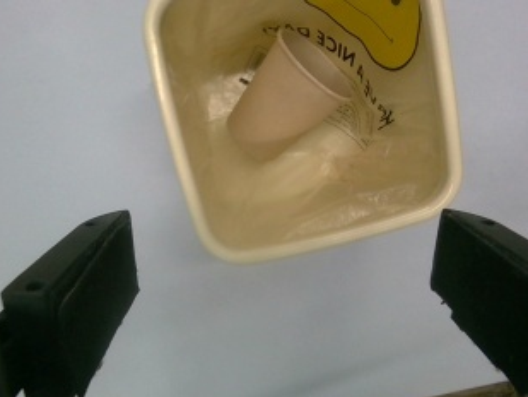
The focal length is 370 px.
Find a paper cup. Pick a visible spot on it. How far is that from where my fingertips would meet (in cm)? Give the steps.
Where the fingertips would meet: pixel (279, 230), depth ≈ 11.4 cm
Paper cup: pixel (299, 89), depth ≈ 24.9 cm
Ahead = object depth - fingertip depth = 24.9 - 11.4 = 13.5 cm
Right of the fingertips ≈ 2.5 cm
Down from the fingertips ≈ -8.5 cm
Total distance = √(ahead² + right² + down²) = √(13.5² + 2.5² + (-8.5)²) = 16.1 cm
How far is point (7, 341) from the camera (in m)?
0.064
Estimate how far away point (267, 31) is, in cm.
29.7
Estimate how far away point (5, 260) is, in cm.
34.8
